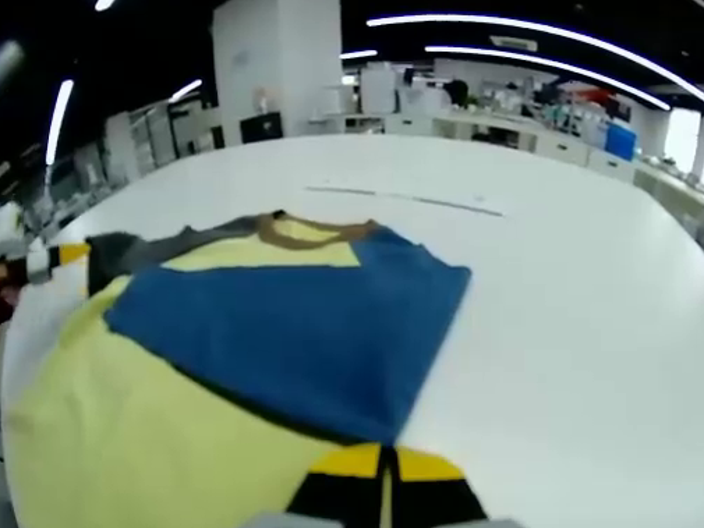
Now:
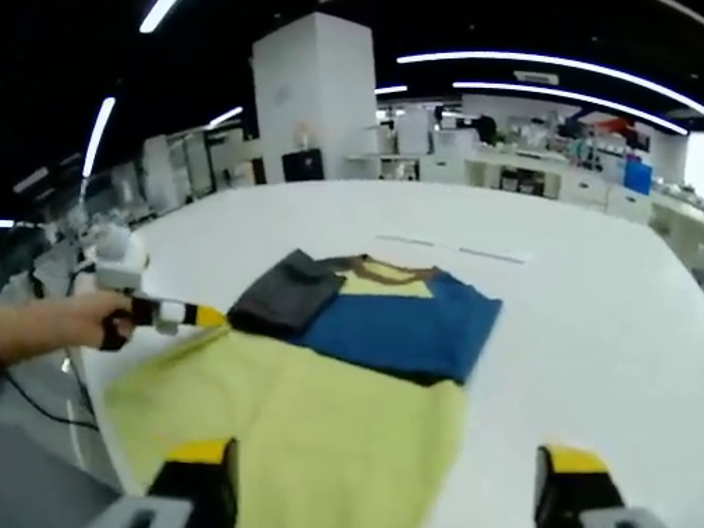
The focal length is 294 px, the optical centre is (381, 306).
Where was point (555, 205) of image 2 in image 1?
[532, 157]
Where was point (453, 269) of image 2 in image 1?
[398, 224]
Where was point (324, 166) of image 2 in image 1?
[283, 129]
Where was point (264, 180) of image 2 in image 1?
[222, 146]
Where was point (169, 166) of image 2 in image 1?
[132, 143]
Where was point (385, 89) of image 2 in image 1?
[353, 54]
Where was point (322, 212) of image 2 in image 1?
[256, 169]
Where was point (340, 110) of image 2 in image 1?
[303, 73]
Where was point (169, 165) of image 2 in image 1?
[132, 142]
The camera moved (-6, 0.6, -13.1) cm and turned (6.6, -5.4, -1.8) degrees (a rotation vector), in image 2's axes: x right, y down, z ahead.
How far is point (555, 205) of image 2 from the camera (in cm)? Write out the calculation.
In image 1: (532, 157)
Lens distortion: too large to triangulate
Estimated depth ~ 79.3 cm
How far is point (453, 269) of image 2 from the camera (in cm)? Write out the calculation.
In image 1: (398, 224)
Lens distortion: small
With the camera's turn undone = (398, 224) rotated by (-6.6, 5.4, 1.8) degrees = (427, 260)
Disparity in x = 427 - 453 = -26 px
Pixels from centre = 427 - 381 = 46 px
Depth = (focal length * move right - pixels from centre * move ahead) / disparity = (294 * (-6) - 46 * (-13.1)) / (-26) = (-1764 - (-602.6)) / (-26) = -1161.4 / (-26) = 44.7 cm
